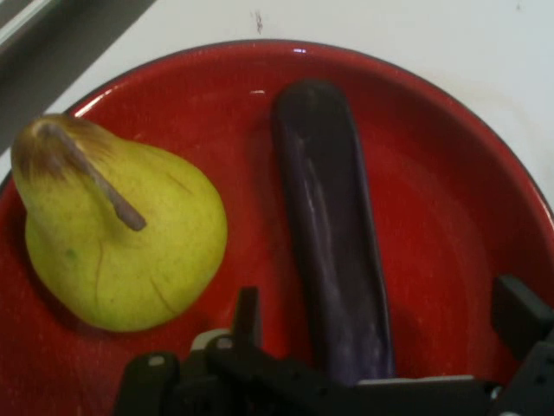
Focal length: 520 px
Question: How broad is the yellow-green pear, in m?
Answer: 0.074 metres

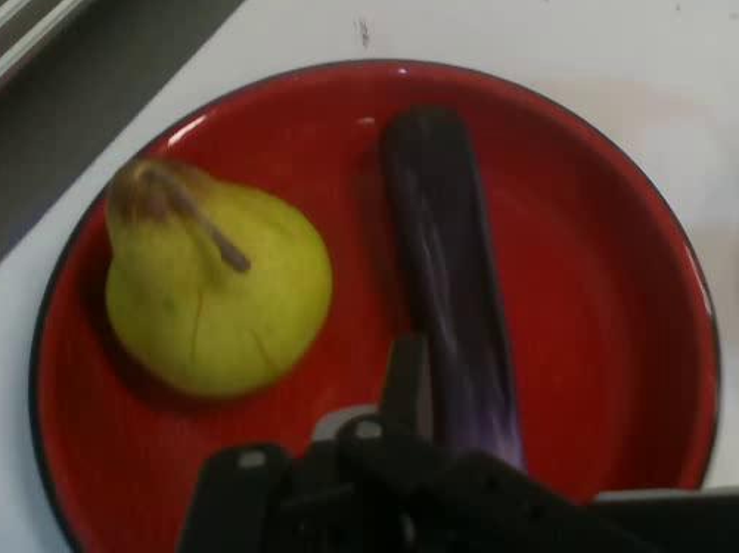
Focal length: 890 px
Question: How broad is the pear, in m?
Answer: 0.074 metres

